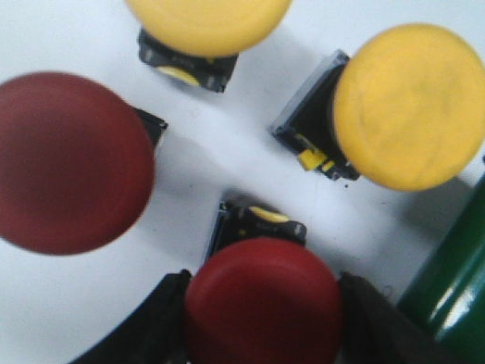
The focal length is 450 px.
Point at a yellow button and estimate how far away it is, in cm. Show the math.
Location: (413, 96)
Edge pixels: (357, 170), (467, 44)
Span in pixels = √((467 − 357)² + (170 − 44)²) = 167 px
Real span ≈ 3.8 cm
Depth = focal length × real span ÷ span in pixels = 450 × 3.8 ÷ 167 = 10.2 cm
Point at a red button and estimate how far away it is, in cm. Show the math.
Location: (59, 153)
Edge pixels: (59, 73), (59, 253)
Span in pixels = 253 − 73 = 180 px
Real span ≈ 3.7 cm
Depth = focal length × real span ÷ span in pixels = 450 × 3.7 ÷ 180 = 9.2 cm
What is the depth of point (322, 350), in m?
0.110
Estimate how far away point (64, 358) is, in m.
0.174
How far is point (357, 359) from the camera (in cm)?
10.4
